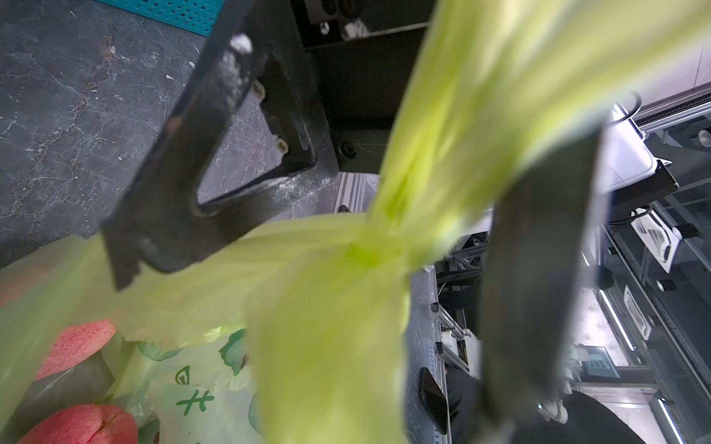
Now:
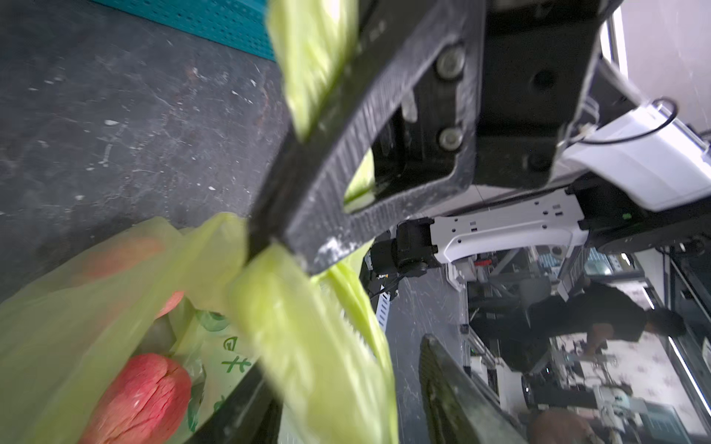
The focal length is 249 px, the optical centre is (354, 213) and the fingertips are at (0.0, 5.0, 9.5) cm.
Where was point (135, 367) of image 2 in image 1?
[55, 429]
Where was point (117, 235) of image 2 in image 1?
[14, 263]
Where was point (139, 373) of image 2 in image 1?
[61, 436]
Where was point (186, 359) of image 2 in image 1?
[130, 399]
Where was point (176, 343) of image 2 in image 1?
[114, 383]
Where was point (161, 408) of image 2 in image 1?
out of view
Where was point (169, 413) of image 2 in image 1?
out of view
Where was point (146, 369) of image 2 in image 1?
[70, 428]
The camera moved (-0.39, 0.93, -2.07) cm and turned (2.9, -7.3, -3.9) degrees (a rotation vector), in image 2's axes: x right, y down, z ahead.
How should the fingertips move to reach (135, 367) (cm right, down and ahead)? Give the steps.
Same point in image 1: (55, 429)
Lens distortion: small
With the camera's turn undone = (55, 429) rotated by (-2.9, 7.3, 3.9) degrees = (101, 403)
Parallax in y = 403 - 367 = 36 px
Pixels from centre = 403 - 213 = 190 px
Depth = (focal length × move down - pixels from centre × move ahead) / parallax = (249 × 0.93 - 190 × (-2.07)) / 36 = (231.57 - (-393.3)) / 36 = 624.87 / 36 = 17.4 cm
Right of the camera ≈ -15.4 cm
Down from the camera ≈ 10.2 cm
Offset = (right, down, depth) - fingertips = (-15.4, 10.2, 17.4) - (0.0, 5.0, 9.5) = (-15.4, 5.2, 7.9) cm
Between the fingers? no
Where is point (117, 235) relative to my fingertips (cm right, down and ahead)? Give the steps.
Same point in image 1: (14, 263)
Lens distortion: small
With the camera's turn undone = (14, 263) rotated by (-2.9, 7.3, 3.9) degrees = (87, 249)
Parallax in x = 87 - 117 = -30 px
Pixels from centre = 87 - 354 = -267 px
Depth = (focal length × move right - pixels from centre × move ahead) / parallax = (249 × (-0.39) - (-267) × (-2.07)) / (-30) = (-97.11 - 552.69) / (-30) = -649.8 / (-30) = 21.7 cm
Right of the camera = (x - centre x) × depth / focal length = (117 - 354) × 21.7 / 249 = -20.7 cm
Down from the camera = (y - centre y) × depth / focal length = (235 - 213) × 21.7 / 249 = 1.9 cm
Offset = (right, down, depth) - fingertips = (-20.7, 1.9, 21.7) - (0.0, 5.0, 9.5) = (-20.7, -3.1, 12.2) cm
Between the fingers? no
